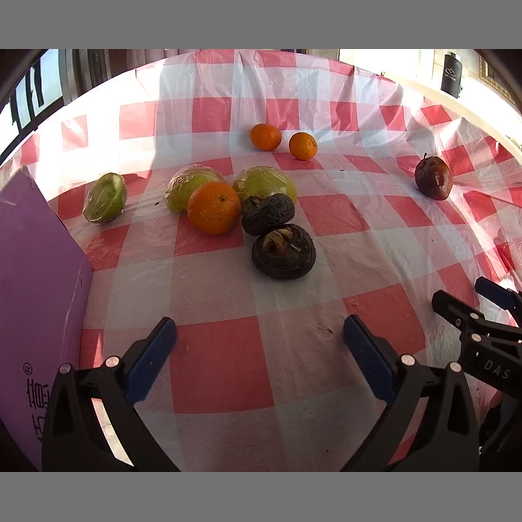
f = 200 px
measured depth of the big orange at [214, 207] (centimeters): 13.6
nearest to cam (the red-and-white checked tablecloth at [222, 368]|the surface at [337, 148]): red-and-white checked tablecloth at [222, 368]
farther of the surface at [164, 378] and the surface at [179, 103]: surface at [179, 103]
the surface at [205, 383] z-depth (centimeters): 9.4
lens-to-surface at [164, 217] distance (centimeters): 17.5
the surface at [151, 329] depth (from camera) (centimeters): 11.2
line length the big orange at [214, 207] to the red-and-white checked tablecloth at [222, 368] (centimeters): 10.5
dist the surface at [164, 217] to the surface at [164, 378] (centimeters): 14.2
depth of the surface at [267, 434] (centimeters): 7.7
